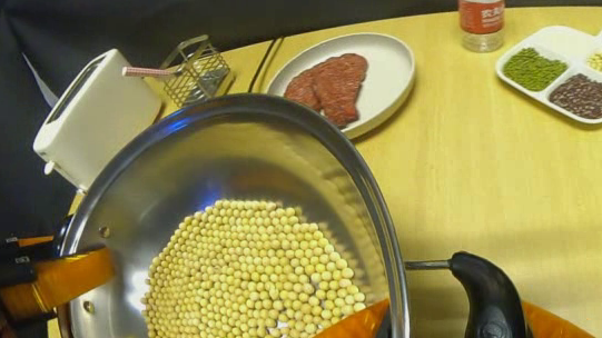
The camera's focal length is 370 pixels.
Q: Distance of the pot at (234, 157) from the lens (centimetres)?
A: 24.4
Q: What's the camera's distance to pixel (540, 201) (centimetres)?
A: 25.7
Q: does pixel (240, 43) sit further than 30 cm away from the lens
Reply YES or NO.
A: YES.
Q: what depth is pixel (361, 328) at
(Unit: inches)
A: 4.6
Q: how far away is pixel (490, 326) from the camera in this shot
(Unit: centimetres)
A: 9.4
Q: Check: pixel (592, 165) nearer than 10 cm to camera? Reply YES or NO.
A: NO.
